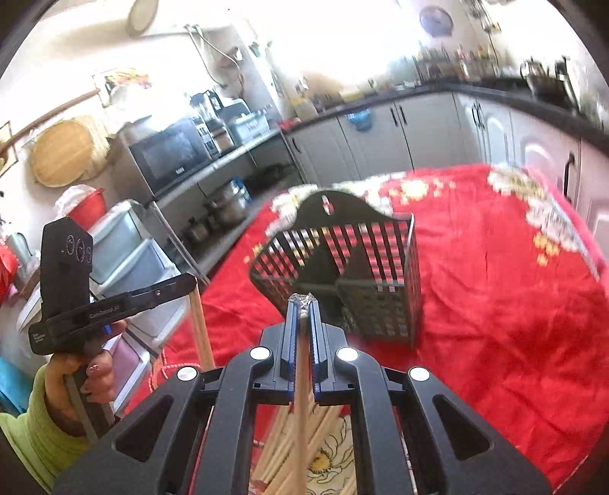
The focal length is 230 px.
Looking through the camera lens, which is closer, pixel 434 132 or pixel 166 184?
pixel 166 184

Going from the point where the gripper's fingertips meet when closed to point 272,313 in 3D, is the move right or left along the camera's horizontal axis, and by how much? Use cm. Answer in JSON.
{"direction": "left", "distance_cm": 4.7}

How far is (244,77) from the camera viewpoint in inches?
61.51

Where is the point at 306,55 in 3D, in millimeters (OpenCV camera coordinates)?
(33, -1762, 1563)

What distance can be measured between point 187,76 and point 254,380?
1.97 m

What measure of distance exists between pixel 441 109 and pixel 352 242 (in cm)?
146.1

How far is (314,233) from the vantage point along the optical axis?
0.916 feet

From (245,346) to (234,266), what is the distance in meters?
0.25

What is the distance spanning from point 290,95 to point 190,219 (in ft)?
4.96

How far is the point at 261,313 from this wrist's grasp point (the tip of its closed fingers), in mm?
246

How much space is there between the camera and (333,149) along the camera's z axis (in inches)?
61.57

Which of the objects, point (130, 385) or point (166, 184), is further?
point (166, 184)

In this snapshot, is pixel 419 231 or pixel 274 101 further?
pixel 274 101

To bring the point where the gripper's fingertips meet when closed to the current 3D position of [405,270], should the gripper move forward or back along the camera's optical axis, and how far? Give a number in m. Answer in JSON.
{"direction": "forward", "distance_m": 0.035}

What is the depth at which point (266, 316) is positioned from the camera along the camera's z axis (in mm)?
350

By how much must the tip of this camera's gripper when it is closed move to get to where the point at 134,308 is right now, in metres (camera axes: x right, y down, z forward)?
(-0.132, 0.008, 0.014)

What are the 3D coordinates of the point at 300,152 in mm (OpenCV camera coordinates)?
(-12, -739, 1669)

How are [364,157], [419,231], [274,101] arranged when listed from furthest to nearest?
[274,101] → [364,157] → [419,231]

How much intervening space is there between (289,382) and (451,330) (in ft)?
0.70

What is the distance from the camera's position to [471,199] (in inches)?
13.69

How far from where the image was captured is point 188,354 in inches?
13.89

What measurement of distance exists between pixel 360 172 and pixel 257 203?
2.594 feet

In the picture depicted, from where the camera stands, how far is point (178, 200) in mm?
1237

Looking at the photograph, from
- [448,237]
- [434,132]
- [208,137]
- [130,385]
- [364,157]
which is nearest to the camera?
[448,237]

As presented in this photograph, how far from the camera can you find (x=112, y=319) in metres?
0.12

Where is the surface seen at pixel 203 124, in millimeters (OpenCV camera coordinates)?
(-522, -662, 1020)

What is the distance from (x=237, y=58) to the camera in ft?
4.58
